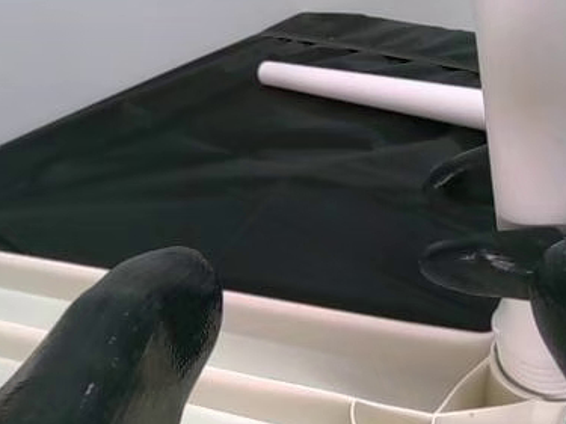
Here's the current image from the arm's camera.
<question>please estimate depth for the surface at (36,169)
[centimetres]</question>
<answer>58.1 centimeters.</answer>
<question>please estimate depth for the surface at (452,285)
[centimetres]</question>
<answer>23.0 centimeters.</answer>
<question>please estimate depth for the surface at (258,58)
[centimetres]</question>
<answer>80.2 centimeters.</answer>
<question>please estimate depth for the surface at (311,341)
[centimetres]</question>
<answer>31.6 centimeters.</answer>
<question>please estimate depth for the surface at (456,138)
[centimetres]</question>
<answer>52.1 centimeters.</answer>
